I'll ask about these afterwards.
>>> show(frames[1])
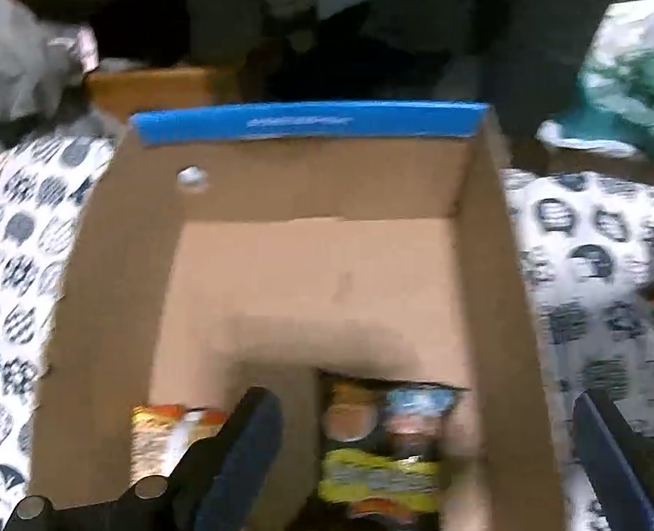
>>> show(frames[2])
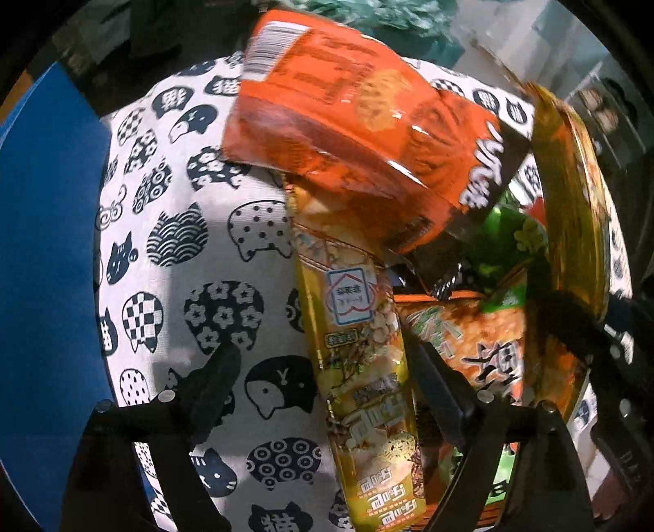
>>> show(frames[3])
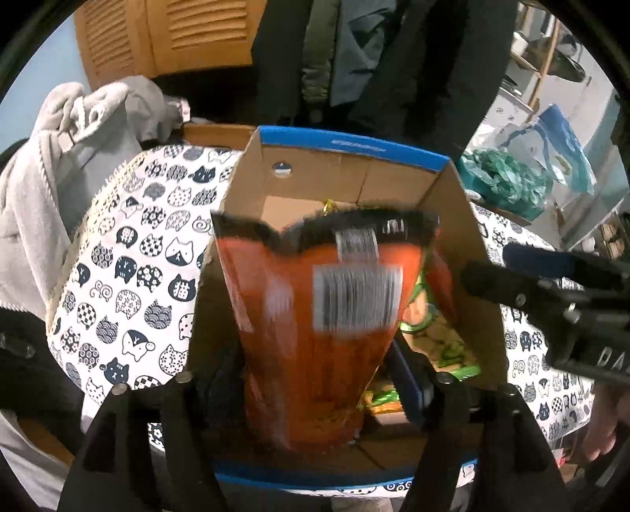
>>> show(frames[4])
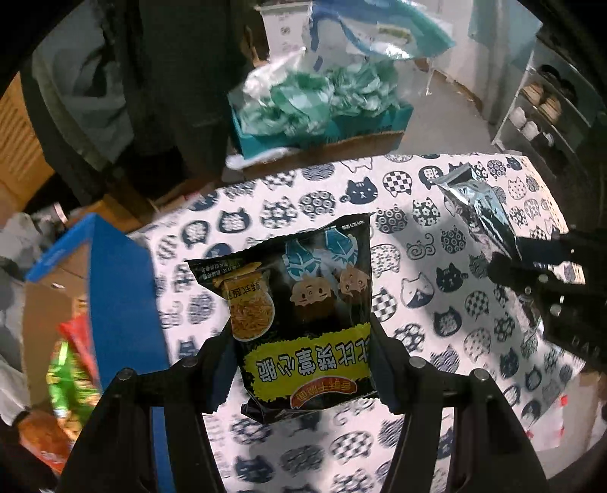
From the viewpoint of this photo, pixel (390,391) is 0.069 m away.
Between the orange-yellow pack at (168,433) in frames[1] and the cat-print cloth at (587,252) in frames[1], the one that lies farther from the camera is the cat-print cloth.
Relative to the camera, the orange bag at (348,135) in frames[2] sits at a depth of 0.072 m.
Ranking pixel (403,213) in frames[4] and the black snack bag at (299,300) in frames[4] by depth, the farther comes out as pixel (403,213) in frames[4].
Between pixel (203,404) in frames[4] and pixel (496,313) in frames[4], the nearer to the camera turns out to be pixel (203,404) in frames[4].
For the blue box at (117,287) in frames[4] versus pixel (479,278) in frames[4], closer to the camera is the blue box at (117,287) in frames[4].
